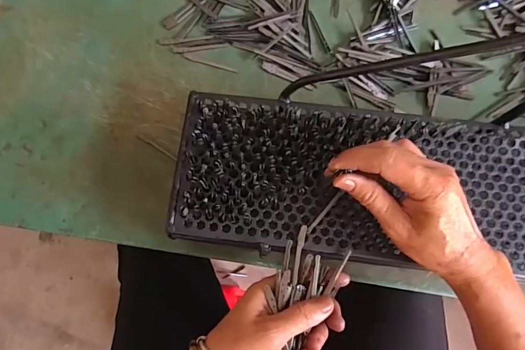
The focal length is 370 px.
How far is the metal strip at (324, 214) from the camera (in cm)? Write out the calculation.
Edge pixels: (342, 190), (307, 233)
Real span ≈ 5.0 cm
Apparent span = √((342 - 307)² + (233 - 190)²) = 55 px
Distance from the camera = focal length · real span / apparent span = 370 · 5.0 / 55 = 33.6 cm
